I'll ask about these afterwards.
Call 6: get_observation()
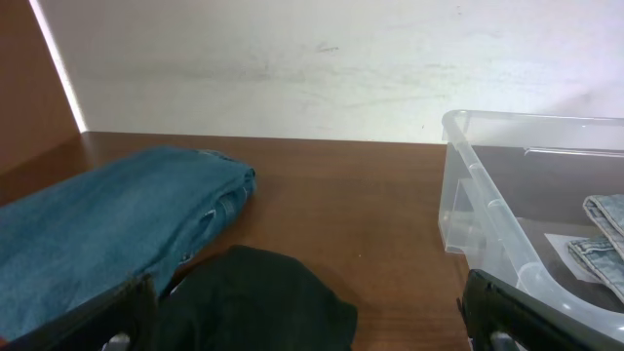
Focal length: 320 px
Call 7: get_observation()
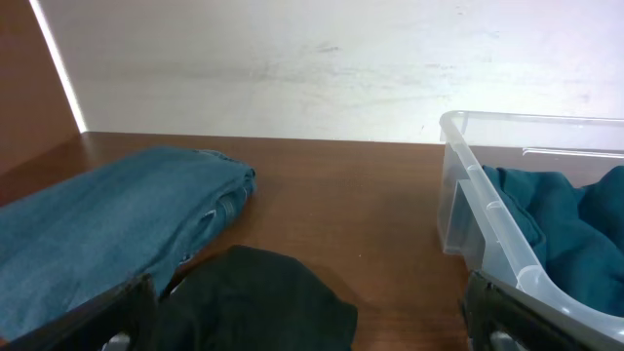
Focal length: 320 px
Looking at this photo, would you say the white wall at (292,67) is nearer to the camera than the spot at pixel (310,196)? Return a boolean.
False
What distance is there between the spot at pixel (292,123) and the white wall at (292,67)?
106 mm
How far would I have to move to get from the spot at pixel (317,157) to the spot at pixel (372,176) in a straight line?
112 mm
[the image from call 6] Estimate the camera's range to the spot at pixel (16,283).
256 mm
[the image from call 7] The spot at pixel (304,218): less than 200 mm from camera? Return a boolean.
False
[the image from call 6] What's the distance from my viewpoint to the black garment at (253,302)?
249 mm
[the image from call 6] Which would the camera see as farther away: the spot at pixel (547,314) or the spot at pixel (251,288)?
The spot at pixel (251,288)
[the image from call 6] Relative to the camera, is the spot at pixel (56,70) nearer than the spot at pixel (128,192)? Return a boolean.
False
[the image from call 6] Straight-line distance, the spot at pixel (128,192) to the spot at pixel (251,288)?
192 mm
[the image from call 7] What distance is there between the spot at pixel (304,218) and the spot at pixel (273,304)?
172 mm
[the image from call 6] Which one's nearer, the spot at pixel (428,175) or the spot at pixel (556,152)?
The spot at pixel (556,152)
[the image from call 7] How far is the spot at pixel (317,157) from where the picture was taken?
565 mm
